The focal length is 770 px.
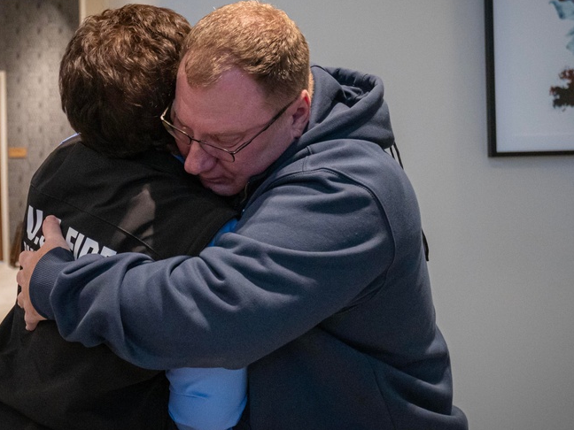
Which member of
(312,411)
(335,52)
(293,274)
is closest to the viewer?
(293,274)

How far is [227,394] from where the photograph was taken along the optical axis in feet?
3.94

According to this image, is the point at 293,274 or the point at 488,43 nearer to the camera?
the point at 293,274

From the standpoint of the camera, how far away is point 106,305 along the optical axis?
1027 mm

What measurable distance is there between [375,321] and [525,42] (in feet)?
4.07

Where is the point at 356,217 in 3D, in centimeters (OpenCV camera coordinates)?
(10, 0, 110)

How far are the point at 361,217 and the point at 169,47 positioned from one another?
40 centimetres

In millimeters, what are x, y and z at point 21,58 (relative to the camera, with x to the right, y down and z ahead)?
(-3375, -1989, 9536)

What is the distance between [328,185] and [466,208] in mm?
1154

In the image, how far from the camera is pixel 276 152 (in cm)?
122

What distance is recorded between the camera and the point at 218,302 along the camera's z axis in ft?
3.38

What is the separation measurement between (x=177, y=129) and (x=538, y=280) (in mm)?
1405

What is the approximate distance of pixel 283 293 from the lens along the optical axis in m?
1.06

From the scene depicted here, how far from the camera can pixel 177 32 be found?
1218 millimetres

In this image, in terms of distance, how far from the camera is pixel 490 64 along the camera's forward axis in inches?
83.8

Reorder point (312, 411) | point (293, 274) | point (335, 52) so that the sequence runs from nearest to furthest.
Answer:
1. point (293, 274)
2. point (312, 411)
3. point (335, 52)

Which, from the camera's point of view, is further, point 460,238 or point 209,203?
point 460,238

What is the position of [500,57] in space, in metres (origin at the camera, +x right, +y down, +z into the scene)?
(0.59, -0.43, 2.14)

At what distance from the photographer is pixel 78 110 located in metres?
1.16

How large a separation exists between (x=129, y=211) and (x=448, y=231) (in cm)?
124

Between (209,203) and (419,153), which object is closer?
(209,203)

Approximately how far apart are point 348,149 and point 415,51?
3.44ft

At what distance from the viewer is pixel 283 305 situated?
3.47 feet
